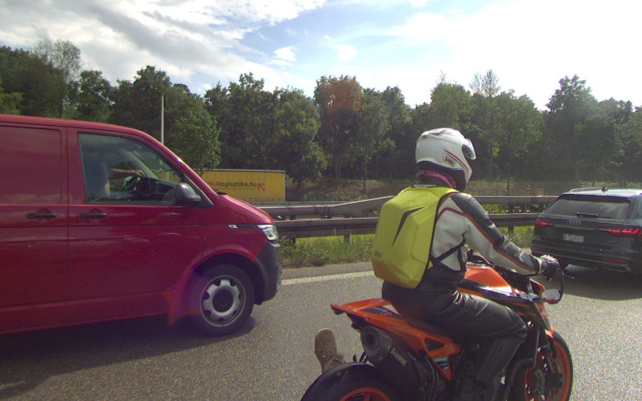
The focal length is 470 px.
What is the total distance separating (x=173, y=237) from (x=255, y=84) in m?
74.9

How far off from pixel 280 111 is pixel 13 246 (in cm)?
5675

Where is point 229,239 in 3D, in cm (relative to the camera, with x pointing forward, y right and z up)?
(441, -87, -35)

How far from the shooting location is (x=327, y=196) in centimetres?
195

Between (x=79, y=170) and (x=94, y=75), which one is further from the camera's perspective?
(x=94, y=75)

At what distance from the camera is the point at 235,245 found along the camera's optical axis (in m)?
4.41

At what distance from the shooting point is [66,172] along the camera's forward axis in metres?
3.62

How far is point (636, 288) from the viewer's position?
7.01m

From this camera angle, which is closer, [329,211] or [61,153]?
[329,211]

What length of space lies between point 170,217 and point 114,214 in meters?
0.47

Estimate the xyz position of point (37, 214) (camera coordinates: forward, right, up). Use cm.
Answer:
(347, -218, -10)

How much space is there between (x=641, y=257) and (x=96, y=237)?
7.09 m

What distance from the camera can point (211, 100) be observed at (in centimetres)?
6176

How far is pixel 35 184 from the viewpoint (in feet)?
11.5

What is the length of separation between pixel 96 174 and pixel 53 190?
1187 millimetres

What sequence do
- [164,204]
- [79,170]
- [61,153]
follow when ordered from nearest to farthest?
[61,153] < [164,204] < [79,170]

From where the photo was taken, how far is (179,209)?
413 centimetres

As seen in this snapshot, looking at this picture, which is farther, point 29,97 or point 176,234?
point 29,97

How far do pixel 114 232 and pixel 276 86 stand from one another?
208ft

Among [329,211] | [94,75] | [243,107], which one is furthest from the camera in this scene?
[243,107]

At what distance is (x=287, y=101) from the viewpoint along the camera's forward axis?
194ft

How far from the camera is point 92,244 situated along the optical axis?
3717 millimetres

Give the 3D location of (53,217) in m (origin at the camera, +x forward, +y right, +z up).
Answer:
(3.53, -2.09, -0.13)
